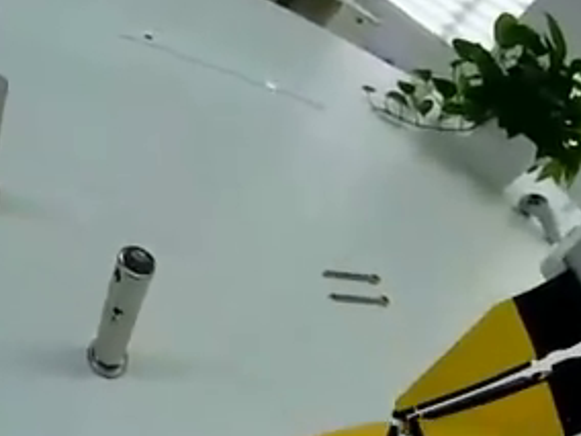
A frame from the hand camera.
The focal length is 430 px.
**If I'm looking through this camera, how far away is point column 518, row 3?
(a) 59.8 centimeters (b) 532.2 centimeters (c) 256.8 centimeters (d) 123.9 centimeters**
c

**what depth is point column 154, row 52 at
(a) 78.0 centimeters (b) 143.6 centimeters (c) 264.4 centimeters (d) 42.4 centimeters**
d

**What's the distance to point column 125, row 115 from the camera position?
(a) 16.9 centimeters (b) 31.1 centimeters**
b

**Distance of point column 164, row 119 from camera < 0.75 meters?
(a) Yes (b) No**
a

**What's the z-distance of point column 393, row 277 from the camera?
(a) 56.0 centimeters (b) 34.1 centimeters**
b

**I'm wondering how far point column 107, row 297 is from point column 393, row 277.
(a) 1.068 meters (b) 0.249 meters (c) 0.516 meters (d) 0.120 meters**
b

